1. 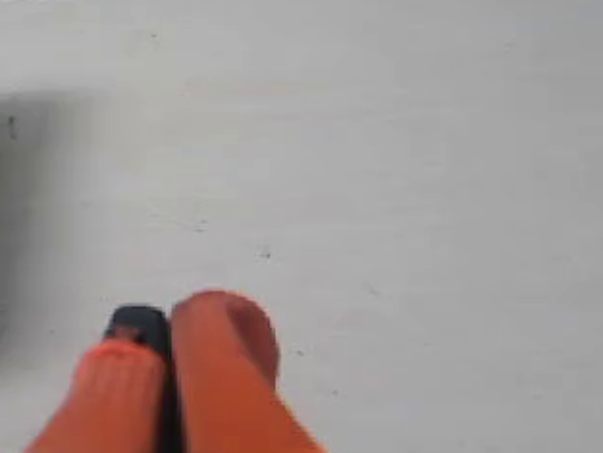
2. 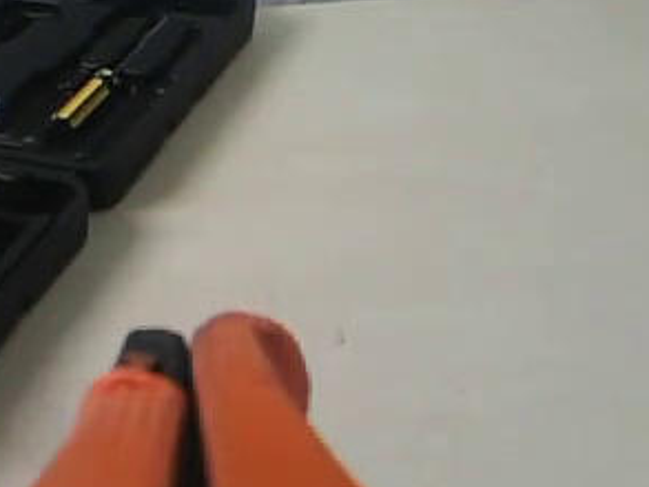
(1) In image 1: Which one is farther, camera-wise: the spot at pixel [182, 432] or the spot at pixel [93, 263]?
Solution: the spot at pixel [93, 263]
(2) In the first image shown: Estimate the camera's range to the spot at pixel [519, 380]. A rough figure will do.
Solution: approximately 36 centimeters
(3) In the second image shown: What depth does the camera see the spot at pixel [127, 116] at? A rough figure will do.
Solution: approximately 54 centimeters
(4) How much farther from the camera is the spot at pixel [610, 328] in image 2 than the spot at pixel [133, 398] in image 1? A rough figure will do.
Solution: 34 centimeters
